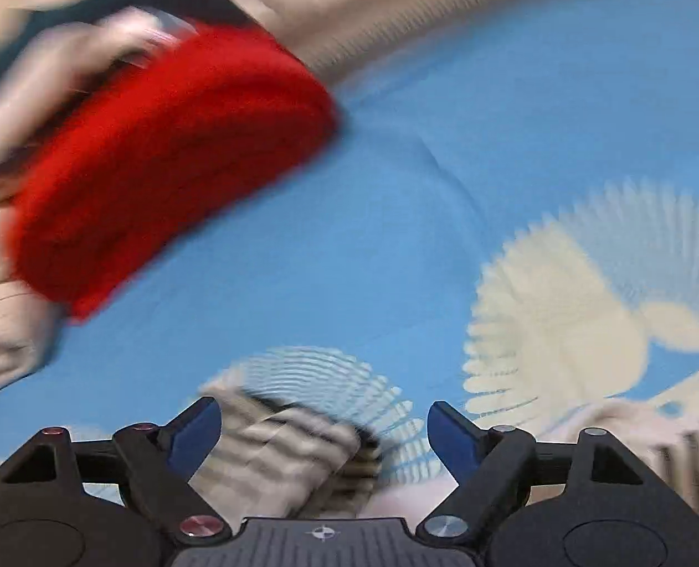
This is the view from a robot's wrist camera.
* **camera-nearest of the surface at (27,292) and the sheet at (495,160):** The sheet at (495,160)
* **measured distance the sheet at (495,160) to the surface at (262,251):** 27.3 cm
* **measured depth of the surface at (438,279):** 31.5 cm
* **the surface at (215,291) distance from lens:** 46.6 cm
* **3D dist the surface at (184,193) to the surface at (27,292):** 40.4 cm
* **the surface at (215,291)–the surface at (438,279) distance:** 27.1 cm
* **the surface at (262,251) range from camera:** 47.0 cm
